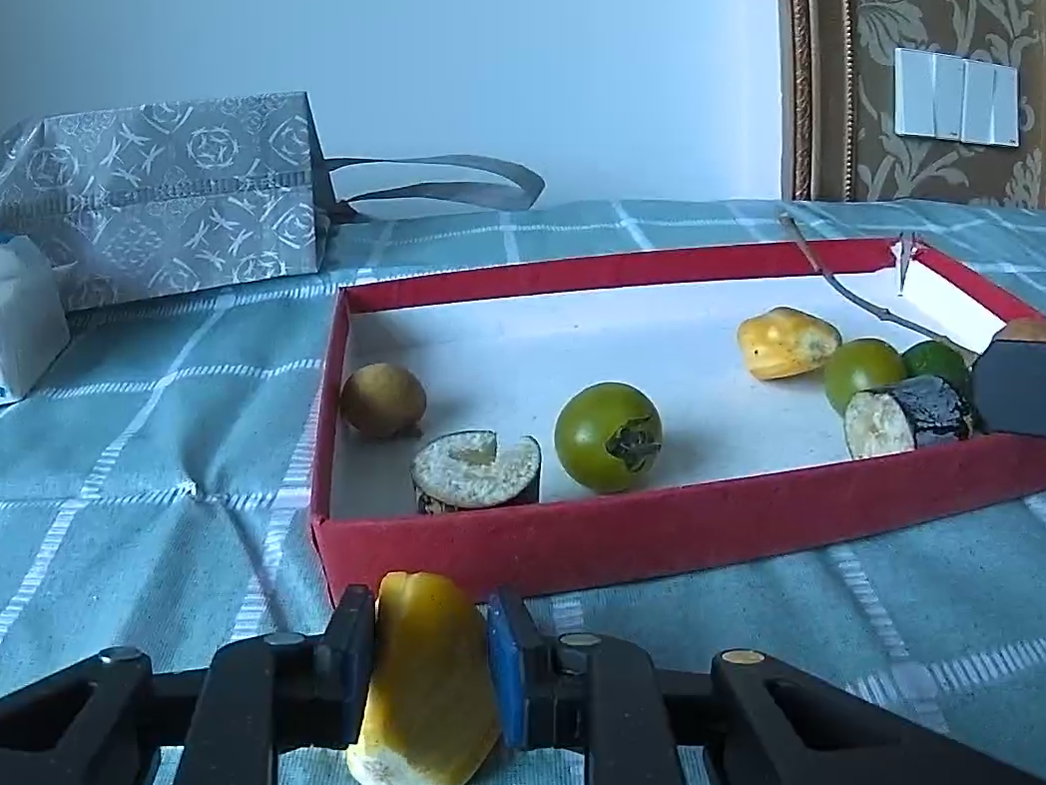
Is the width of the cut dark-skinned slice smaller than 6 cm? (Y/N)
Answer:
Y
Is the grey patterned bag @ x=161, y=200 supposed to come closer to the camera or go farther from the camera to get to the small brown fruit @ x=382, y=399?
Answer:
Closer
Could you work out how the small brown fruit @ x=382, y=399 must move to reach the green tomato @ x=606, y=434, in terms of the camera's left/right, up/down and forward/back? In cm, please.
Answer:
7.0 cm right, 1.2 cm down, 5.0 cm back
